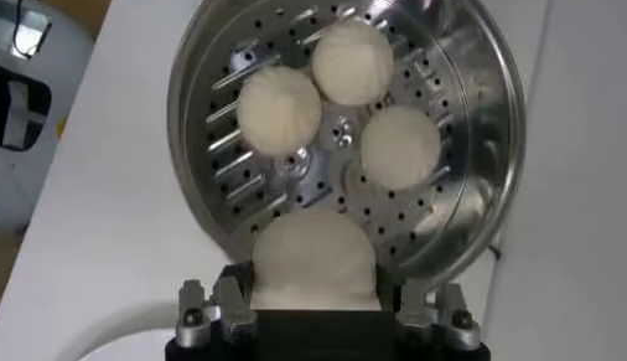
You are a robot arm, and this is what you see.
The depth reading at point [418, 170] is 0.365 m.
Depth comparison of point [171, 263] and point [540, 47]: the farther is point [540, 47].
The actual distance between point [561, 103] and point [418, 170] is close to 0.316 m.
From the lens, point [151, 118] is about 0.502 m away.
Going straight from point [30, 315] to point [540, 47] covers 0.768 m.
